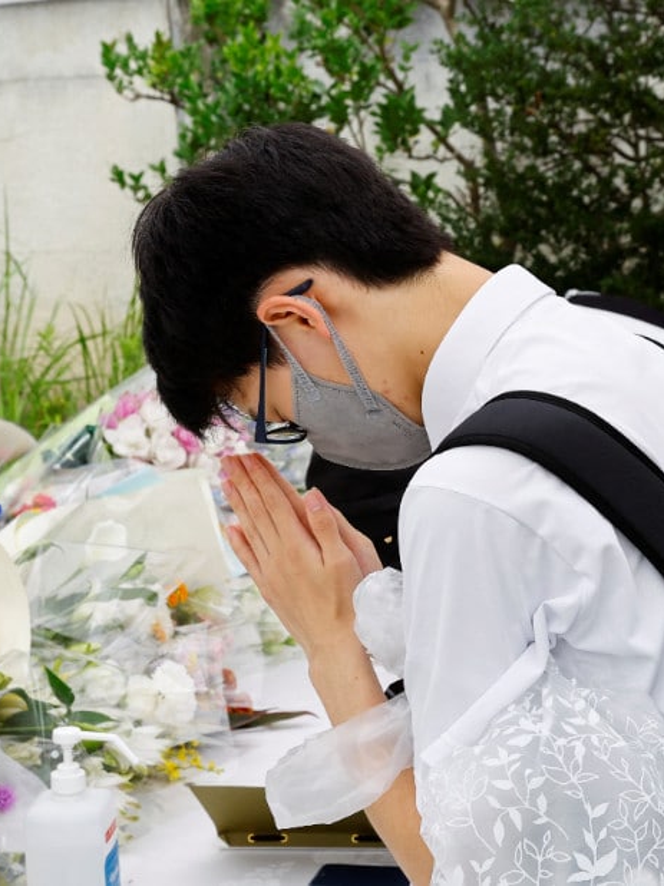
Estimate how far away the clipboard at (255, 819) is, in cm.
159.5
